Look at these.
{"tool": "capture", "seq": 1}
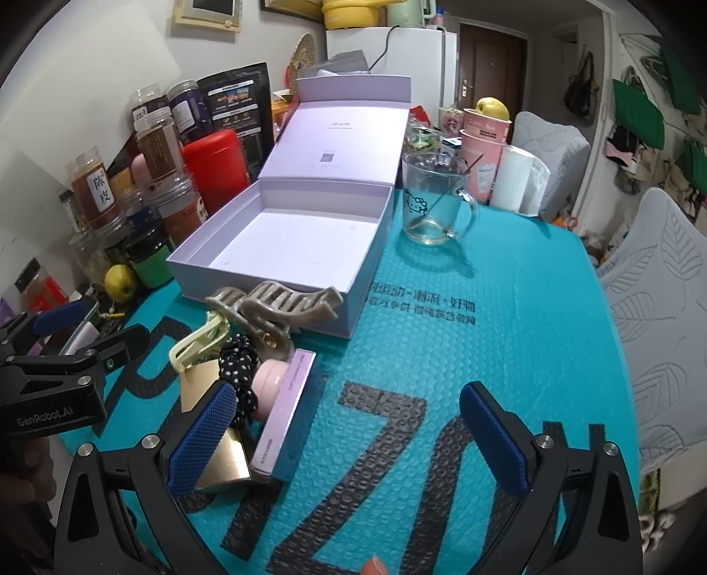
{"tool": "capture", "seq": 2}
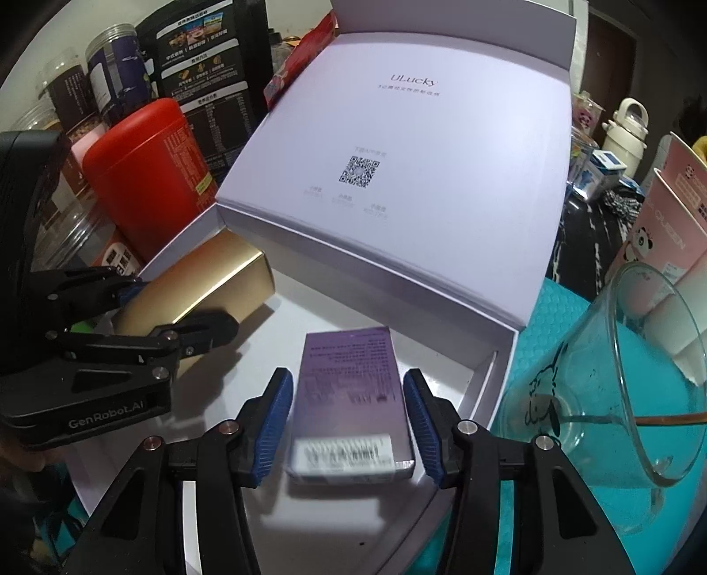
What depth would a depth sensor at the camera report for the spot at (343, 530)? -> Roughly 10.8 cm
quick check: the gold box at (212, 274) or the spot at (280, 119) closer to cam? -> The gold box at (212, 274)
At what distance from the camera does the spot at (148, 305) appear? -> Roughly 12.5 cm
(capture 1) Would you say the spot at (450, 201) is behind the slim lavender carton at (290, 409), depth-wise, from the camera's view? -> Yes
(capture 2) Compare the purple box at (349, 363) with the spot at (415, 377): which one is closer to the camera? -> The spot at (415, 377)
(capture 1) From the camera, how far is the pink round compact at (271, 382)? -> Roughly 17.2 cm
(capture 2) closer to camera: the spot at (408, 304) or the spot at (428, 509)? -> The spot at (428, 509)
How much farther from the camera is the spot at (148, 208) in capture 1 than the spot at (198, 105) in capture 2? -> 13.8 cm
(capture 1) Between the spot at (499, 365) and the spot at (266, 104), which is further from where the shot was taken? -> The spot at (266, 104)
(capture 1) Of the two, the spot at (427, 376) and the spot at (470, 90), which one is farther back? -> The spot at (470, 90)
